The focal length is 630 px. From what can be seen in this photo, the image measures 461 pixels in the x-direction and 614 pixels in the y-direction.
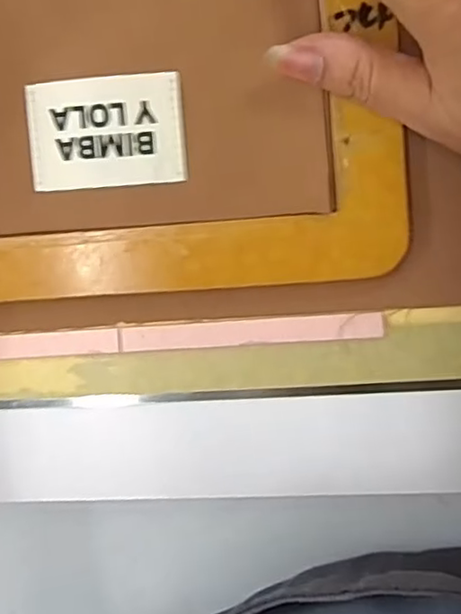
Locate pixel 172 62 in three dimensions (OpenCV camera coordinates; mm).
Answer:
(-22, -92, 228)

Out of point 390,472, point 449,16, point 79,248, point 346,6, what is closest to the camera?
point 449,16

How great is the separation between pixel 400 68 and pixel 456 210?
0.060m

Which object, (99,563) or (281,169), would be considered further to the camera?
(99,563)

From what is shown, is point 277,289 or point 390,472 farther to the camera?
point 390,472

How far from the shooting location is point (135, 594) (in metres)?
0.294

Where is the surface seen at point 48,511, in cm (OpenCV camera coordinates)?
(-8.4, 9.3, 29.6)

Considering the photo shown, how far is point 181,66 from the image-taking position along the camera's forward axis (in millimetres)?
228

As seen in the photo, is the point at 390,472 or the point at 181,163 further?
the point at 390,472

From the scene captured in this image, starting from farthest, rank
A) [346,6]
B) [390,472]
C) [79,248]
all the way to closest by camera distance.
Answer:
[390,472] > [79,248] > [346,6]

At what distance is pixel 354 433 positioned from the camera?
0.912ft

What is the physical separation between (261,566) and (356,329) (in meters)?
0.119

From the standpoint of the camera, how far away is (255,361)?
248 millimetres

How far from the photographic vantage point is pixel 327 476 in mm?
277

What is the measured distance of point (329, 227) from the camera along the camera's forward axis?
23.0 centimetres

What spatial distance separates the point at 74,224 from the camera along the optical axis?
0.787ft

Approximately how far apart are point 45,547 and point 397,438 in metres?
0.168

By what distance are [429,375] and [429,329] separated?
1.8 cm

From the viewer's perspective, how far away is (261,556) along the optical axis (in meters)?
0.288

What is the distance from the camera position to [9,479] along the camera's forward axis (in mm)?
267

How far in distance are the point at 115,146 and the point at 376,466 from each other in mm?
171

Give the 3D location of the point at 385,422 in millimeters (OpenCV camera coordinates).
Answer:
(65, 48, 276)

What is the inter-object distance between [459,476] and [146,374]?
0.137 m
